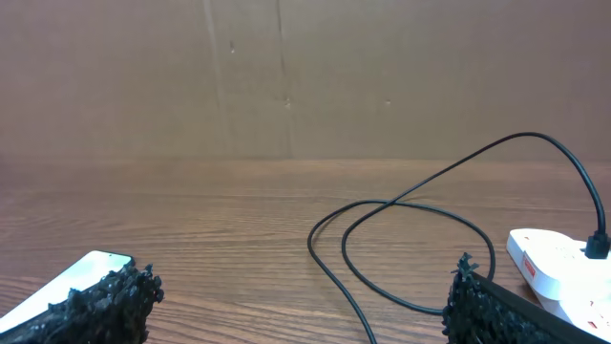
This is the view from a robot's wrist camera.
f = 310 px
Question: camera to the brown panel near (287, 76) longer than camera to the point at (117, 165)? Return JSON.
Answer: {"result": false}

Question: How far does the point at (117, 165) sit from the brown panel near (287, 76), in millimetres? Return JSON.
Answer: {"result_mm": 445}

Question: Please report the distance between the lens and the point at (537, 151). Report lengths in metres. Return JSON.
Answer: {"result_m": 0.558}

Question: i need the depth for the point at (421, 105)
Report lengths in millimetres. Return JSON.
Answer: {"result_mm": 567}

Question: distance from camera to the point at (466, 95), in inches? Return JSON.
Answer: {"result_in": 21.4}

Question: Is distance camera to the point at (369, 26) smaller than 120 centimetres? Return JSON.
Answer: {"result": true}

